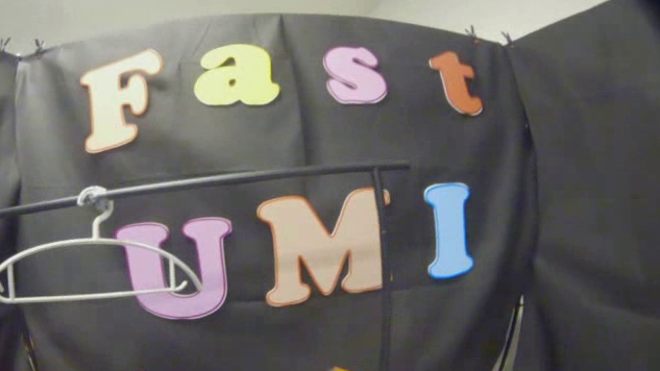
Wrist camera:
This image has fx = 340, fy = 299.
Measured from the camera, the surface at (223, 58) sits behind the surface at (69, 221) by 0.252 meters.
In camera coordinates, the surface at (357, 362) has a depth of 0.805 meters.
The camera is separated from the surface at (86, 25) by 1.025 meters.
